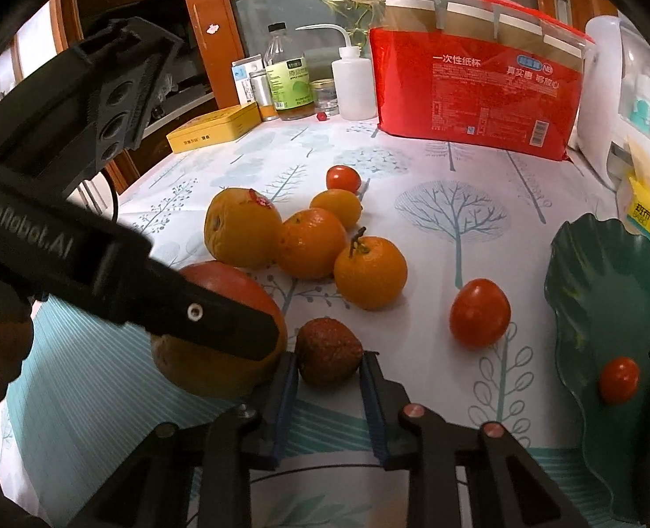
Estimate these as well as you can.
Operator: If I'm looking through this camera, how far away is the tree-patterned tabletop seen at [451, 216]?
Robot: 19.5 centimetres
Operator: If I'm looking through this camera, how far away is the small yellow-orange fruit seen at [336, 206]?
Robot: 18.2 centimetres
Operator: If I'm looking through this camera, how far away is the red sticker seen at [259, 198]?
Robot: 16.6 centimetres
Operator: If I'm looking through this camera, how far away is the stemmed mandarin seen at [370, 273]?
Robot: 13.1 centimetres
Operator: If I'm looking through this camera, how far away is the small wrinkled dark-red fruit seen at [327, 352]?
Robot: 10.6 centimetres
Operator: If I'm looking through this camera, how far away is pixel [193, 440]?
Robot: 6.1 centimetres
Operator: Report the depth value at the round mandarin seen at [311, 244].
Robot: 14.9 centimetres
